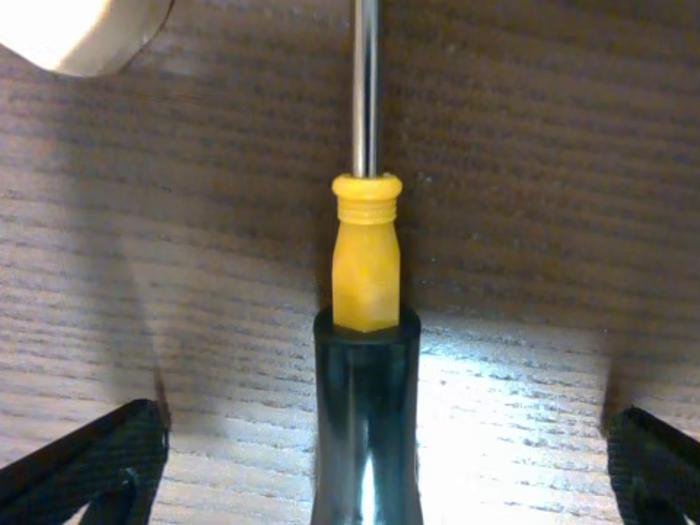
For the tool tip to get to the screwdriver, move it 0cm left, 3cm up and 1cm back.
